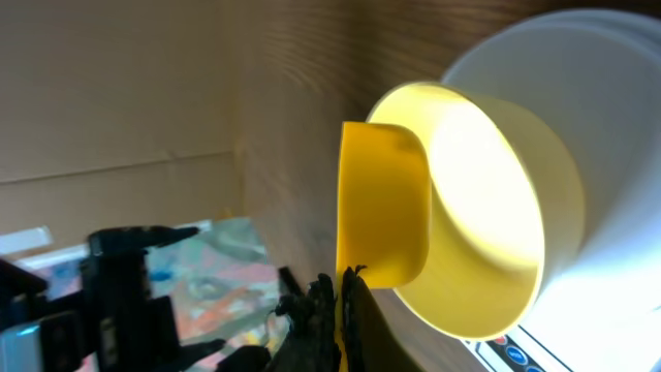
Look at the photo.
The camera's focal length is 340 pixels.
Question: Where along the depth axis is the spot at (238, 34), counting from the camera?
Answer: 719 millimeters

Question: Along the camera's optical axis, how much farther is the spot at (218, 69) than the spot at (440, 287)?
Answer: 627 millimeters

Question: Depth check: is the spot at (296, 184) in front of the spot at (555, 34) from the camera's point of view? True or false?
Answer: false

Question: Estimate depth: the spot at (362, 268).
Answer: 107 millimeters

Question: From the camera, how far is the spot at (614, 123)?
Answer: 121 millimeters

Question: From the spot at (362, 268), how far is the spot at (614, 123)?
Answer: 106 millimeters

